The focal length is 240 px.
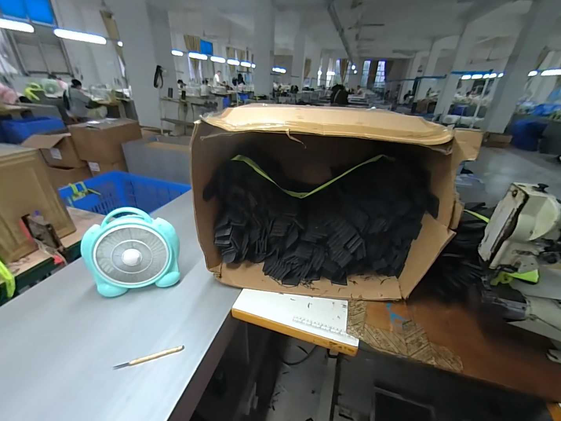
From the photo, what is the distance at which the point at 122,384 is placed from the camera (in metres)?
0.51

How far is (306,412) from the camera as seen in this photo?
107.1 cm

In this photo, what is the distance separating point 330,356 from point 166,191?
1582 millimetres

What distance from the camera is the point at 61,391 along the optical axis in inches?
19.84

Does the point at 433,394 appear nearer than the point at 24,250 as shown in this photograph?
No

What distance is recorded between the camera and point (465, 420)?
979mm

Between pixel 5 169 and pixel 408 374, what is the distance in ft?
6.01

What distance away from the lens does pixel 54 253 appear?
0.83 m

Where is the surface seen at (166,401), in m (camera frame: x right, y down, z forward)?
(-0.231, 0.387, 0.487)

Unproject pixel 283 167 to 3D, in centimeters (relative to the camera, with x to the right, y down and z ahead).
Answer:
(1.3, -19.3, 109.1)

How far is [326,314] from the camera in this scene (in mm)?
680

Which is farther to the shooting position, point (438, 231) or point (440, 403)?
point (440, 403)

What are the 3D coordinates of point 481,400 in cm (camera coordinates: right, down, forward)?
(99.2, 93.6, 118.8)

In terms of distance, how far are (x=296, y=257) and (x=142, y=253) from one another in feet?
1.47

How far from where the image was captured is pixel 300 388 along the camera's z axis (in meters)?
1.15

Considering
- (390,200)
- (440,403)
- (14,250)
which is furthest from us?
(440,403)

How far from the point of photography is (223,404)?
87.7 centimetres

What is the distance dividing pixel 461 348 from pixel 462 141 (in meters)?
0.53

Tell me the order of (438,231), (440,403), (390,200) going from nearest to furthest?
(438,231), (390,200), (440,403)

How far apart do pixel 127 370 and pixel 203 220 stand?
38.2 cm

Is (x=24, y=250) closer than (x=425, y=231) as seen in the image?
No

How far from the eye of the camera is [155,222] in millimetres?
685

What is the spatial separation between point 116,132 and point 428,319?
243.7cm
